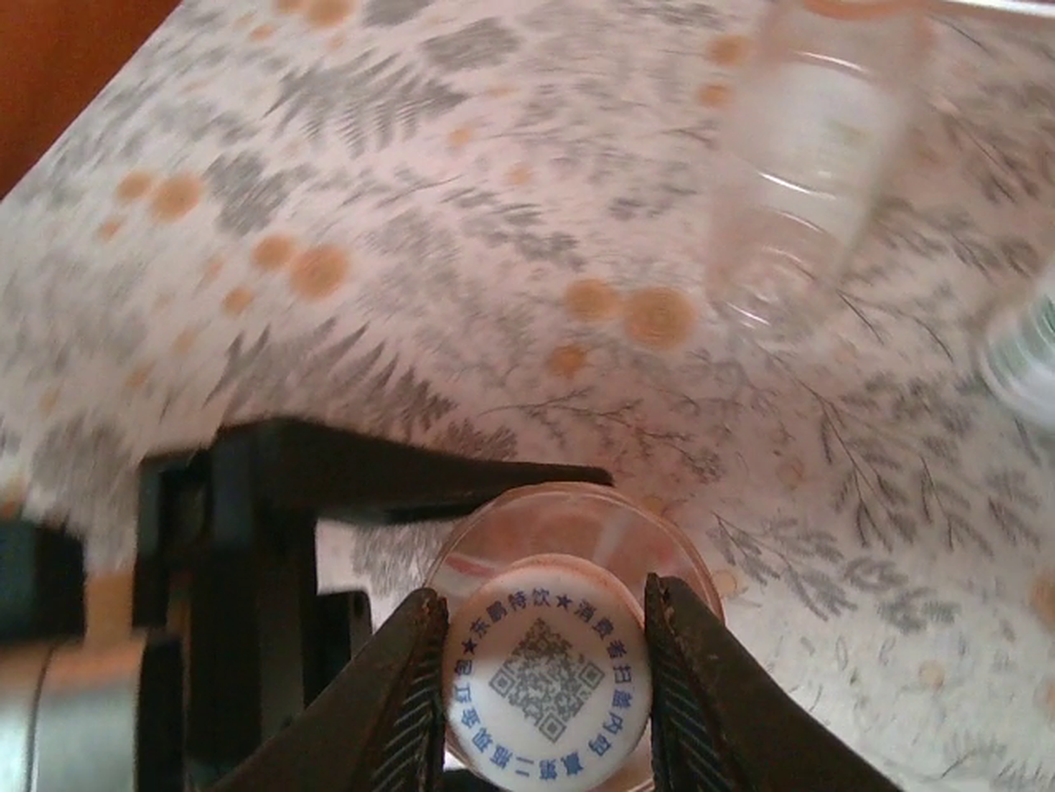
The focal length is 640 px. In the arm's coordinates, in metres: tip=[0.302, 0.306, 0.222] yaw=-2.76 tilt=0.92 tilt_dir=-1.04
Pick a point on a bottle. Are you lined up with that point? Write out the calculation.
Bottle: at (1016, 350)
Going straight down, the gripper lands at: (633, 671)
Offset right in the picture: about 0.174 m
Offset up in the picture: about 0.122 m
Picture right, in the arm's axes = (cos(yaw), sin(yaw)) = (cos(-2.76), sin(-2.76)) = (-0.928, -0.372)
Picture up, in the arm's axes = (-sin(yaw), cos(yaw)) = (0.372, -0.928)
Move = offset right * picture right + offset up * picture up = 0.174 * (-0.928, -0.372) + 0.122 * (0.372, -0.928) = (-0.116, -0.178) m
Target = tip + move = (0.302, 0.306) + (-0.116, -0.178) = (0.186, 0.128) m
Distance to move = sqrt((-0.116)^2 + (-0.178)^2) = 0.212 m
Lined up (within 0.02 m)? 0.212 >= 0.02, so no
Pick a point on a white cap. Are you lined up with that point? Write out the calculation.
White cap: at (548, 680)
Going straight down, the gripper lands at: (633, 671)
Offset right in the picture: about 0.005 m, ignoring height (the point only appears left of the landing spot because of the viewpoint)
Offset up in the picture: about -0.009 m
Picture right, in the arm's axes = (cos(yaw), sin(yaw)) = (cos(-2.76), sin(-2.76)) = (-0.928, -0.372)
Picture up, in the arm's axes = (-sin(yaw), cos(yaw)) = (0.372, -0.928)
Move = offset right * picture right + offset up * picture up = 0.005 * (-0.928, -0.372) + (-0.009) * (0.372, -0.928) = (-0.008, 0.006) m
Target = tip + move = (0.302, 0.306) + (-0.008, 0.006) = (0.294, 0.312) m
Distance to move = sqrt((-0.008)^2 + 0.006^2) = 0.010 m
Lined up (within 0.02 m)? 0.010 < 0.02, so yes
